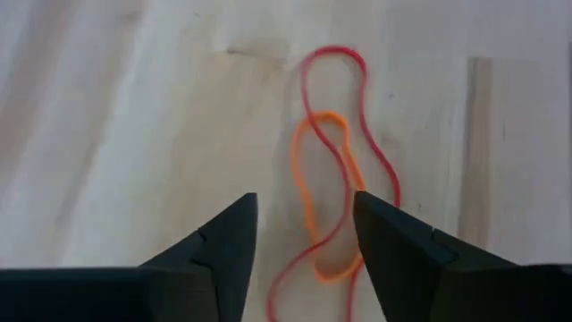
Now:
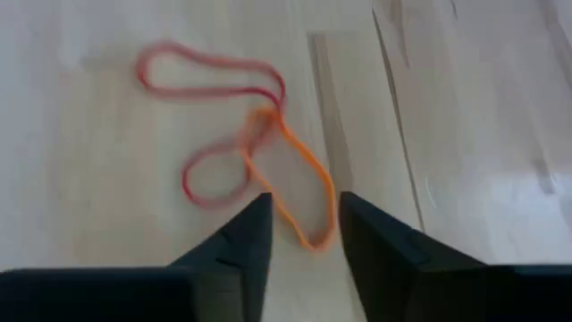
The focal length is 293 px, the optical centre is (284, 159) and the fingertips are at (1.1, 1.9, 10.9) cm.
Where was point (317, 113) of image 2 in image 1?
[459, 152]
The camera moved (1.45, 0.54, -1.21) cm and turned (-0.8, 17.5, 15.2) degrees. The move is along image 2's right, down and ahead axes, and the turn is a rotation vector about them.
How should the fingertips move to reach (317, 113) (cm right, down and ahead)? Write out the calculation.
In image 1: (459, 152)
Lens distortion: small
With the camera's turn undone = (459, 152) rotated by (0.8, -17.5, -15.2) degrees = (347, 120)
Disparity in x = 347 - 317 = 30 px
Pixels from centre = 347 - 284 = 63 px
Depth = (focal length · move right - pixels from centre · move ahead) / disparity = (293 · 1.45 - 63 · (-1.21)) / 30 = (424.85 - (-76.23)) / 30 = 501.08 / 30 = 16.7 cm
Right of the camera = (x - centre x) · depth / focal length = (317 - 284) · 16.7 / 293 = 1.9 cm
Down from the camera = (y - centre y) · depth / focal length = (113 - 159) · 16.7 / 293 = -2.6 cm
Offset = (right, down, depth) - fingertips = (1.9, -2.6, 16.7) - (1.1, 1.9, 10.9) = (0.8, -4.5, 5.8) cm
Is that point where the fingertips would close? no
